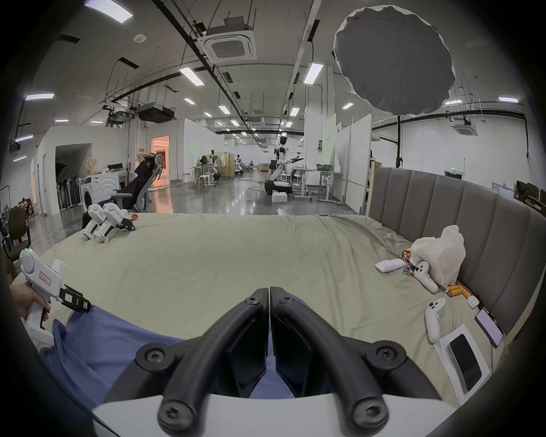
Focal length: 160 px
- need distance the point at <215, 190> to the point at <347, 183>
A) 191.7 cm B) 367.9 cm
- B)
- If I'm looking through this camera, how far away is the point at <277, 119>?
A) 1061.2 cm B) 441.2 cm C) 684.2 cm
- C)
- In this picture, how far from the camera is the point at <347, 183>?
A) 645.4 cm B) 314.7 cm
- B)
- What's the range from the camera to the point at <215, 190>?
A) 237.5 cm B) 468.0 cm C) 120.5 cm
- B)
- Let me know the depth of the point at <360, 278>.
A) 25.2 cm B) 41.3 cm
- B)
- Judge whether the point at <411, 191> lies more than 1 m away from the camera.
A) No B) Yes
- A)
